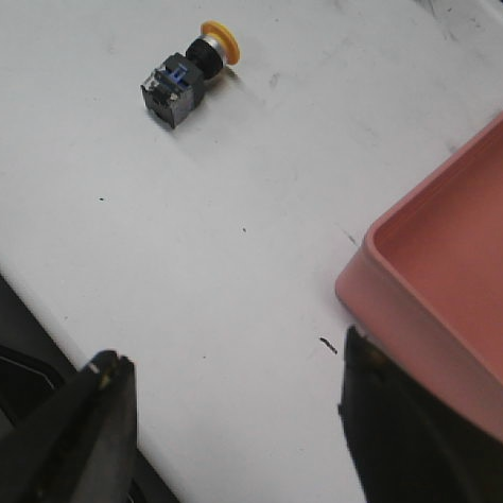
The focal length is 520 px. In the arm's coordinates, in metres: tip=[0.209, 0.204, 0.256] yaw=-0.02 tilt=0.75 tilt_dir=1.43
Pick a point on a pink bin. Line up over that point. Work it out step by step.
Pink bin: at (454, 283)
Where the gripper would land: (195, 431)
Gap right in the picture ≈ 0.185 m
Gap up in the picture ≈ 0.099 m
Picture right, in the arm's axes = (cos(yaw), sin(yaw)) = (cos(-0.02), sin(-0.02)) = (1.000, -0.020)
Picture up, in the arm's axes = (-sin(yaw), cos(yaw)) = (0.020, 1.000)
Move = gap right · picture right + gap up · picture up = 0.185 · (1.000, -0.020) + 0.099 · (0.020, 1.000) = (0.187, 0.095) m
New position = tip + move = (0.209, 0.204) + (0.187, 0.095) = (0.396, 0.299) m
Length of the move = √(0.187² + 0.095²) = 0.210 m
Lined up before the move (within 0.02 m)? 0.210 ≥ 0.02, so no
